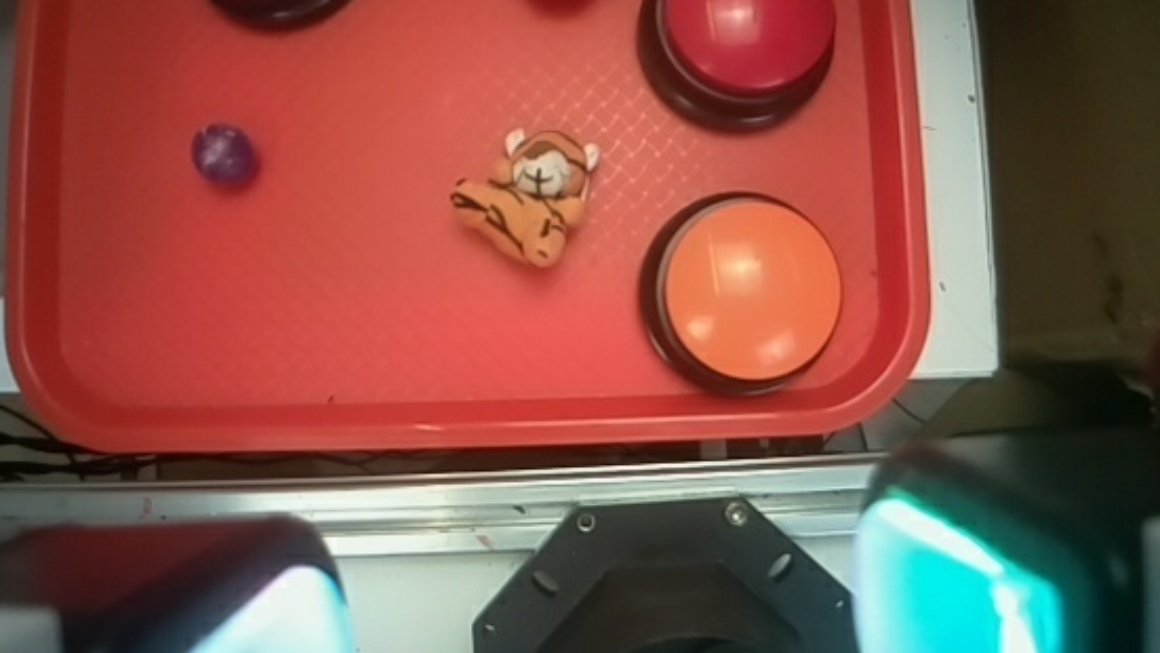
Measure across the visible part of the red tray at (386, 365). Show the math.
Real size ≈ 40.4 cm
Edge pixels: (13, 124), (918, 124)
Size in pixels = 918 - 13 = 905 px
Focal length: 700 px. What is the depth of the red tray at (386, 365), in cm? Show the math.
Depth = focal length × real size / size in pixels = 700 × 40.4 / 905 = 31.2 cm
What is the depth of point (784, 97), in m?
0.296
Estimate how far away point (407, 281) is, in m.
0.301
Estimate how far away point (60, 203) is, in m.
0.299
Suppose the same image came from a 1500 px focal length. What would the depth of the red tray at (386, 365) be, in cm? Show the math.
Depth = focal length × real size / size in pixels = 1500 × 40.4 / 905 = 67.0 cm
